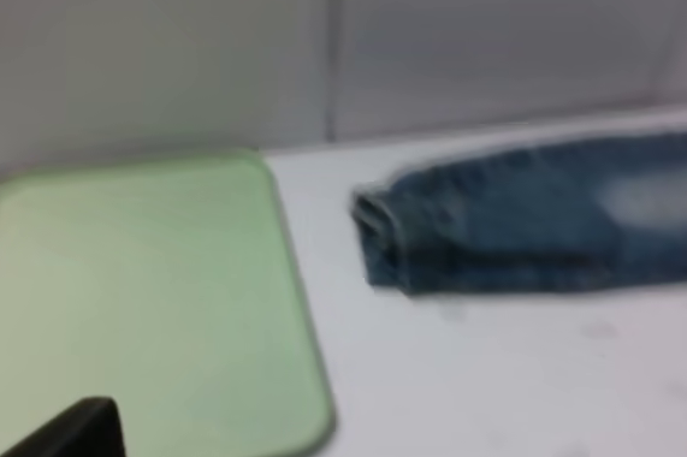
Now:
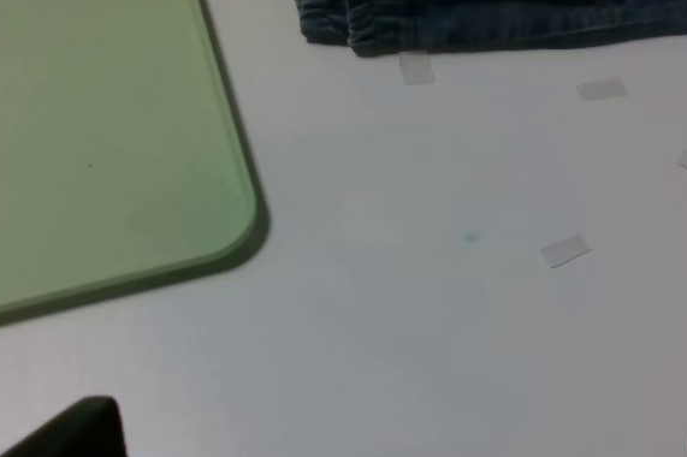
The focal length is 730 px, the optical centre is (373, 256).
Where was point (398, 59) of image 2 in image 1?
[439, 302]
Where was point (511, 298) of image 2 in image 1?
out of view
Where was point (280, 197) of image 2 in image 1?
[348, 406]
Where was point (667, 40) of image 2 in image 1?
[648, 295]
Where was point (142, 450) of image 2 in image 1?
out of view
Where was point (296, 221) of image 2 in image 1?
[360, 426]
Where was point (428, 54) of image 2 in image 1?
[462, 299]
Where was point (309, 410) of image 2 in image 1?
out of view
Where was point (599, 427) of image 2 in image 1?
out of view
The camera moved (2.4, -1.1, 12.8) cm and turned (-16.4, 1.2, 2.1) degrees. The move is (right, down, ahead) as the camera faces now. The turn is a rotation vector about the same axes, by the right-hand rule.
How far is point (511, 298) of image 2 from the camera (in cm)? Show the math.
Same point in image 1: out of view, so can't triangulate
Estimated depth ~ 39.4 cm
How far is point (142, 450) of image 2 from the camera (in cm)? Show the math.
Same point in image 1: out of view, so can't triangulate
Estimated depth ~ 34.5 cm
